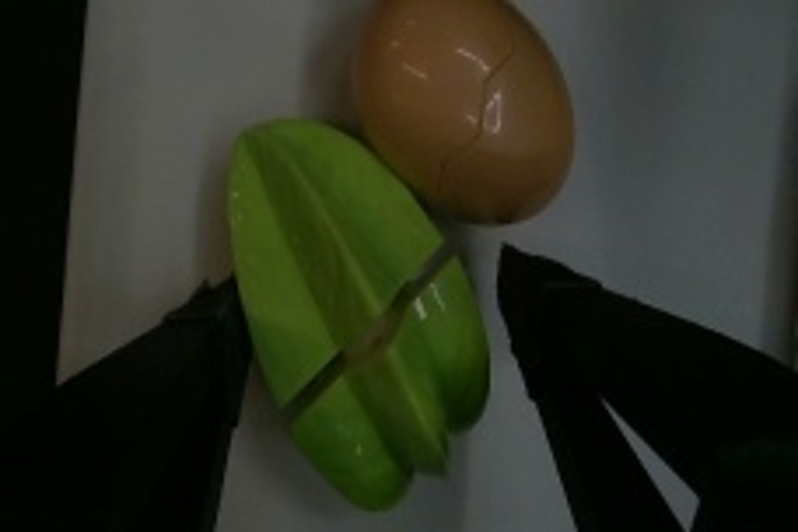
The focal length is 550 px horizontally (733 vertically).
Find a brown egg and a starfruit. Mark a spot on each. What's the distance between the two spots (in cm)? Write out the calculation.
Brown egg: pixel (453, 89), depth ≈ 12.9 cm
Starfruit: pixel (369, 337), depth ≈ 12.2 cm
Difference in the image plane ≈ 4.7 cm
Depth difference = 12.9 − 12.2 = 0.7 cm
Total distance = √(difference in the image plane² + depth difference²) = √(4.7² + 0.7²) = 4.8 cm
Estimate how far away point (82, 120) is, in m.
0.155
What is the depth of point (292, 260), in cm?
13.0
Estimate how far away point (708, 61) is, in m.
0.186
